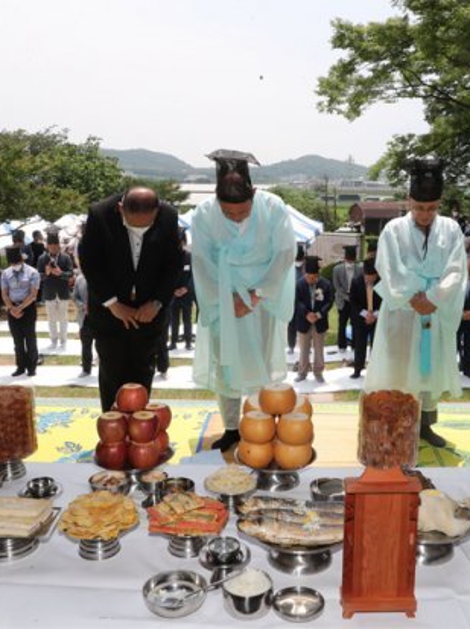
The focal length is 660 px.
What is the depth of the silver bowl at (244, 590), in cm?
194.1
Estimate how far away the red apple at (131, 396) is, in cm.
287.1
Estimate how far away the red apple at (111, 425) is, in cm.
273.8
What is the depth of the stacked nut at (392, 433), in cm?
264.6
